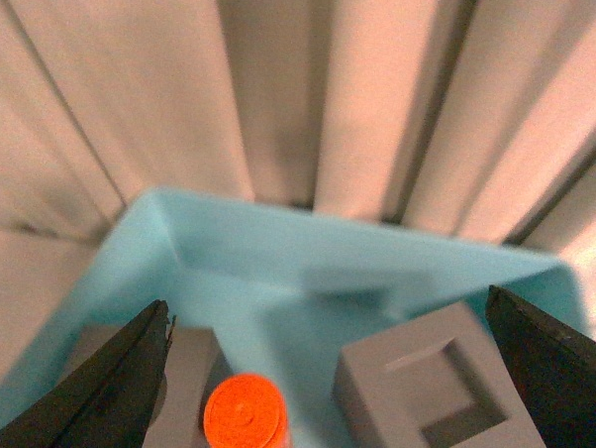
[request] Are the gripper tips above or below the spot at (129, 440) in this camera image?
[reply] Above
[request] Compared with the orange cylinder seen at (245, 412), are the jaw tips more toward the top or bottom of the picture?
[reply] Top
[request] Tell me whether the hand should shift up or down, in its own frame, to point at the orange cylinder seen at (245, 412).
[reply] down
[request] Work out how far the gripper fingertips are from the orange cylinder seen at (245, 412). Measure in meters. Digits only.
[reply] 0.144
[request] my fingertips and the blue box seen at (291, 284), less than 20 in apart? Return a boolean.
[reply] True
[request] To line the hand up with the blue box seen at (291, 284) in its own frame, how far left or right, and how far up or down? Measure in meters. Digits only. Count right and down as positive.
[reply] [0.002, 0.159]
